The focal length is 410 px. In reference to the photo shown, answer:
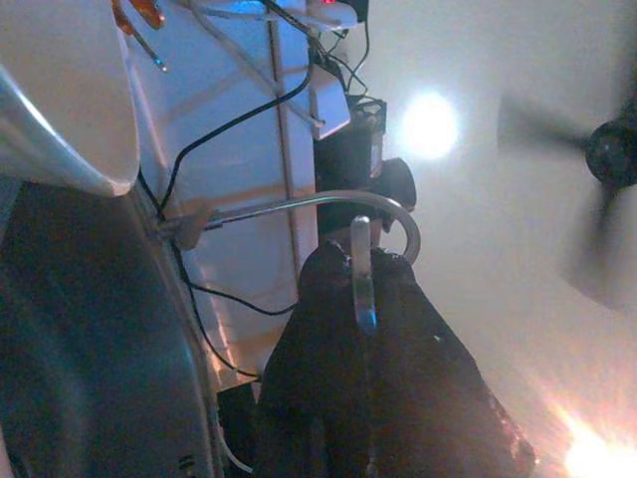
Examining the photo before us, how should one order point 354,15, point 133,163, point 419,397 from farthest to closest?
point 354,15
point 133,163
point 419,397

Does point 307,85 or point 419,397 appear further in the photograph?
point 307,85

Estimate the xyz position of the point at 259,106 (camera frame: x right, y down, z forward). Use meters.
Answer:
(-0.078, -0.168, 0.502)

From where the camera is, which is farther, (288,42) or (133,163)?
(288,42)

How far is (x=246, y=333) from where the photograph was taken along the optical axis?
740 mm

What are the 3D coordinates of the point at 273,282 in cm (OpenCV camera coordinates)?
(-8.5, 7.1, 71.0)

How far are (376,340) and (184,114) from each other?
492 mm

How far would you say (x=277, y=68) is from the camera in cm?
47.6

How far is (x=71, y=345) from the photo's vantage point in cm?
52.1

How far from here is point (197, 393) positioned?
0.58 metres

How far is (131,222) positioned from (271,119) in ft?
0.69

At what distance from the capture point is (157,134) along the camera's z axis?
500 mm

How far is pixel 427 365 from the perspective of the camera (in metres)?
0.06

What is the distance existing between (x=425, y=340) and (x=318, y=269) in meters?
0.03

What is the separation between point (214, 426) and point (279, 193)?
1.157 ft

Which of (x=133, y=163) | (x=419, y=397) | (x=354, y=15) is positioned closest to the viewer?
(x=419, y=397)

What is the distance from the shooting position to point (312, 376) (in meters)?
0.07

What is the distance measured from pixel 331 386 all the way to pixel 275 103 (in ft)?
1.46

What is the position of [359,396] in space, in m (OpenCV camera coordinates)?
(0.006, 0.024, 0.063)

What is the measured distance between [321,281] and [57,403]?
22.82 inches

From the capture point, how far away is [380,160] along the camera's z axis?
0.72 metres

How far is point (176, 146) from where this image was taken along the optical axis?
0.52 m
